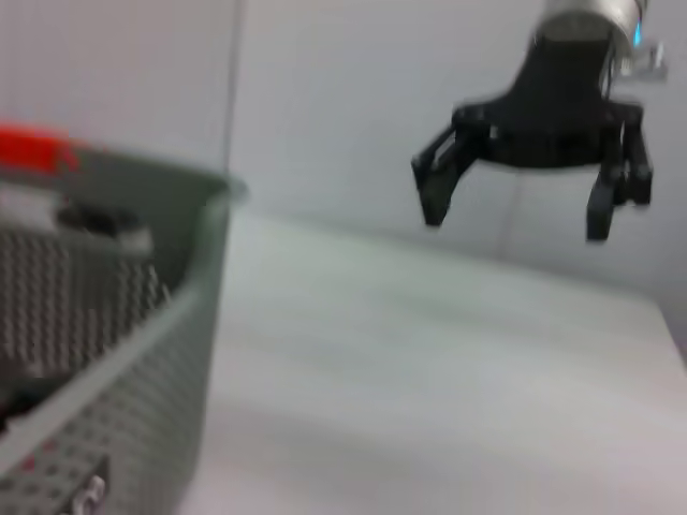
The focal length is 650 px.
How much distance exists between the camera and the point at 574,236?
0.85m

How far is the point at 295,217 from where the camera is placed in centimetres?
91.1

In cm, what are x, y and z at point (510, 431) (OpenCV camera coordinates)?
(13.5, 13.3, 51.0)

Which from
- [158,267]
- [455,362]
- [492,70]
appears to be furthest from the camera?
[492,70]

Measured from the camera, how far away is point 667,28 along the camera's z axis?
751 mm

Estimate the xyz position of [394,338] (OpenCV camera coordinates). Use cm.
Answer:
(5.6, 7.6, 63.9)

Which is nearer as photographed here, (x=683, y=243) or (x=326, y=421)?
(x=326, y=421)

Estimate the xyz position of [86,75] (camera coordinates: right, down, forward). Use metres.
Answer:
(-0.319, -0.237, 0.841)

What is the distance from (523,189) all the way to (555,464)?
1.453 feet

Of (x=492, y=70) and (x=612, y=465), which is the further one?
(x=492, y=70)

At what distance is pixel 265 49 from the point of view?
2.753ft

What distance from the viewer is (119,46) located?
820mm

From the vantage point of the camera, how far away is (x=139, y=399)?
27.2 centimetres

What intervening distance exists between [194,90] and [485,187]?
38.7 centimetres

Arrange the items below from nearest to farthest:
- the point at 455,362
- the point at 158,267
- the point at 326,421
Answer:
1. the point at 158,267
2. the point at 326,421
3. the point at 455,362

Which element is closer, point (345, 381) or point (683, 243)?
point (345, 381)

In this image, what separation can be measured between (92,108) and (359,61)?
0.35m

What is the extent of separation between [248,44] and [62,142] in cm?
48.2

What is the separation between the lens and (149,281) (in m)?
0.41

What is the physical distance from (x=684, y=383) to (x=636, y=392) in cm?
7.2

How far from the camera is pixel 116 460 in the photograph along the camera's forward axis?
26.4 centimetres

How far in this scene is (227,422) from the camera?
1.542 feet

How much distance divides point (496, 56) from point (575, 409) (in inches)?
17.40
